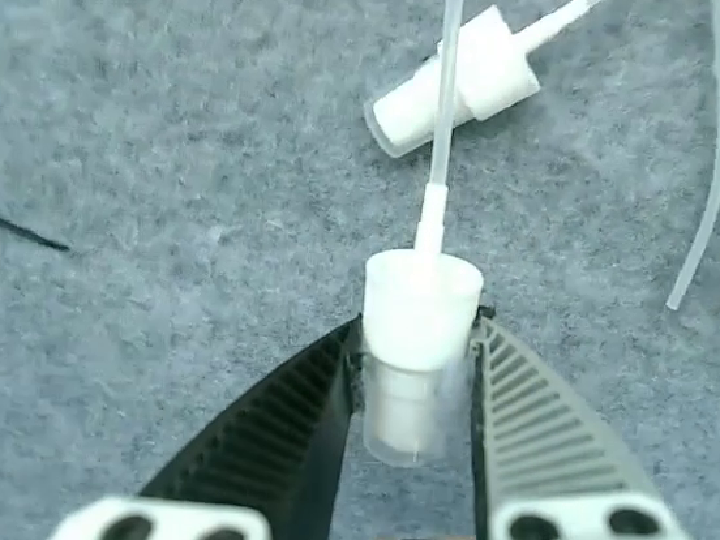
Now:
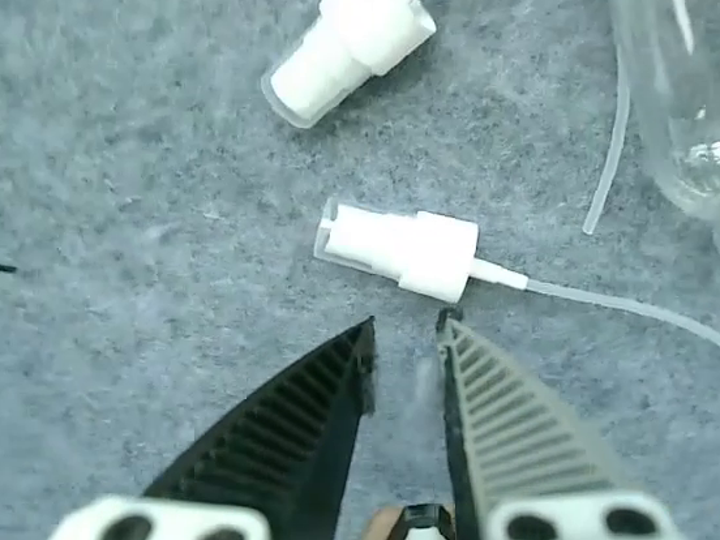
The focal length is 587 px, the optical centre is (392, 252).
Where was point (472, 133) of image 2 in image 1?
[544, 186]
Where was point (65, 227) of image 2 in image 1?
[125, 214]
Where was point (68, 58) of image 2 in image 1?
[169, 52]
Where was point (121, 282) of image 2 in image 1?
[170, 276]
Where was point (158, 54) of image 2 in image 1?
[259, 63]
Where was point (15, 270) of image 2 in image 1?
[62, 249]
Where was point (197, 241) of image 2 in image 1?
[255, 247]
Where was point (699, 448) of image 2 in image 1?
[699, 517]
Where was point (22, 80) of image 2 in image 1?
[117, 67]
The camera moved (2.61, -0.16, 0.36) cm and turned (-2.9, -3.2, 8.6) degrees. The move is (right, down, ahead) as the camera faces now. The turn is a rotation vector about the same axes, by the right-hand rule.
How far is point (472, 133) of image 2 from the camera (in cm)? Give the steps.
Match in image 1: (544, 186)
Lens distortion: small
With the camera's turn undone = (544, 186) rotated by (2.9, 3.2, -8.6) degrees = (567, 129)
Shift in x = 567 − 472 = 95 px
Pixels from centre = 567 − 392 = 175 px
Depth = (focal length × move right − pixels from centre × move ahead) ÷ shift = (587 × 2.61 − 175 × 0.36) ÷ 95 = (1532.07 − 63) ÷ 95 = 1469.07 ÷ 95 = 15.5 cm
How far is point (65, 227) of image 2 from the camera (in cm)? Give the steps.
Match in image 1: (125, 214)
Lens distortion: small
With the camera's turn undone = (125, 214) rotated by (2.9, 3.2, -8.6) degrees = (158, 223)
Shift in x = 158 − 65 = 93 px
Pixels from centre = 158 − 392 = -234 px
Depth = (focal length × move right − pixels from centre × move ahead) ÷ shift = (587 × 2.61 − (-234) × 0.36) ÷ 93 = (1532.07 − (-84.24)) ÷ 93 = 1616.31 ÷ 93 = 17.4 cm
